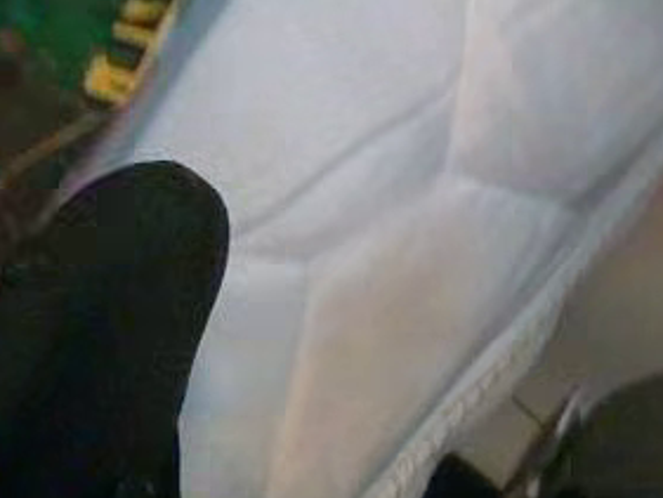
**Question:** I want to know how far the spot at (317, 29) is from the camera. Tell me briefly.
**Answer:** Depth: 0.169 m.

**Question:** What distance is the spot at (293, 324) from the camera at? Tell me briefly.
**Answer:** The camera is 0.166 m from the spot at (293, 324).

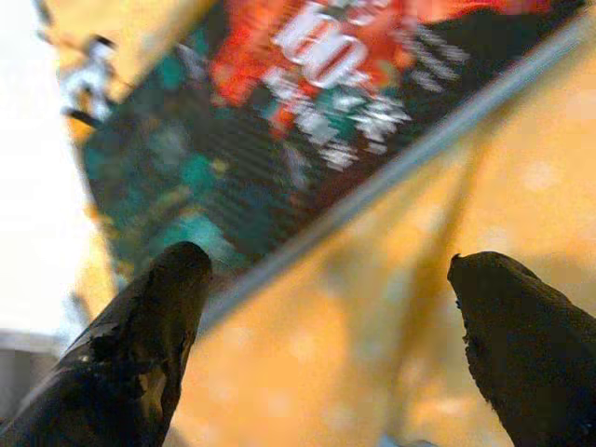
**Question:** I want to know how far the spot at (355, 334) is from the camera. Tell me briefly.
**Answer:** Depth: 0.135 m.

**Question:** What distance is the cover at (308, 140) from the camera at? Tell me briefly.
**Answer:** The camera is 0.148 m from the cover at (308, 140).

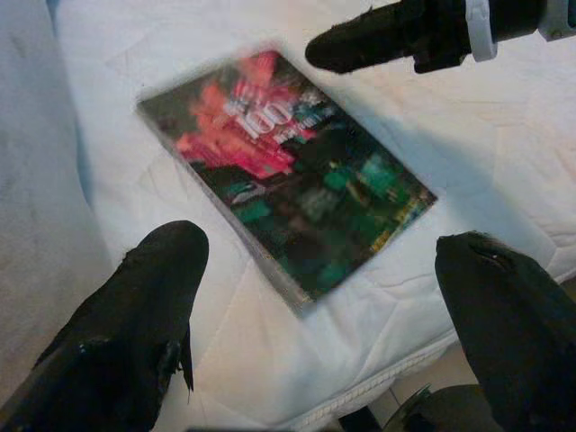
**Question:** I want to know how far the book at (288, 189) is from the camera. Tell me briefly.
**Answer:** Depth: 0.254 m.

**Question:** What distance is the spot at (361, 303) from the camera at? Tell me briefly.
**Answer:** The camera is 0.240 m from the spot at (361, 303).

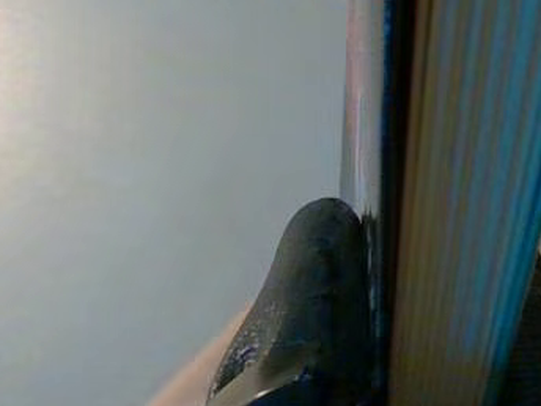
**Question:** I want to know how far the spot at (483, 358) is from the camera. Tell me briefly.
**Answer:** Depth: 0.058 m.

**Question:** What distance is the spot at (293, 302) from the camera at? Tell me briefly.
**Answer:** The camera is 0.068 m from the spot at (293, 302).

